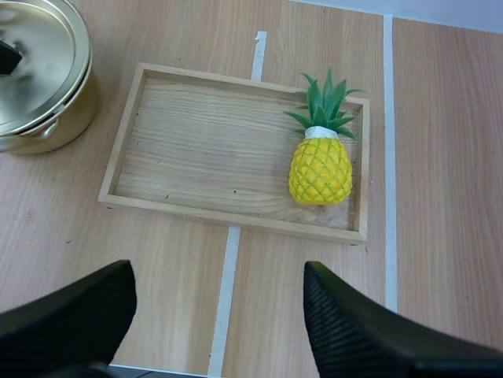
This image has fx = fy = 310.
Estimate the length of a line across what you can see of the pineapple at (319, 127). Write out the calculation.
Actual size ~ 11.9 cm
Edge pixels: (313, 204), (324, 82)
Size in pixels = sqrt((324 - 313)**2 + (204 - 82)**2) = 122 px
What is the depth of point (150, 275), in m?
0.29
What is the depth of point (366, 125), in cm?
33.0
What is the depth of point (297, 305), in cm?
29.7
